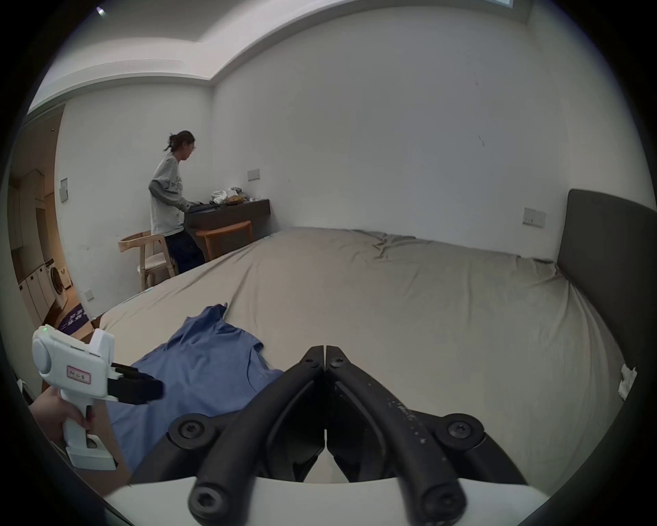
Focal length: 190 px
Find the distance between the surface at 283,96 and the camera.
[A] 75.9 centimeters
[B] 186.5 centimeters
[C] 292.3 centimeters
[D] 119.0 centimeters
D
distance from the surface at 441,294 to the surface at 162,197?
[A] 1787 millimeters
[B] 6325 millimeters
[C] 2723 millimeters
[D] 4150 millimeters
A
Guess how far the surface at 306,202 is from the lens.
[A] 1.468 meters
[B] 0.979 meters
A
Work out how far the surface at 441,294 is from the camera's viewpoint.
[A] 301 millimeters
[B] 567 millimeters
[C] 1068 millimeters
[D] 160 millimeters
B
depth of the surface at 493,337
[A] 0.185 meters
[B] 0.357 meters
B
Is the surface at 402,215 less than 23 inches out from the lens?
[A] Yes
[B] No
B
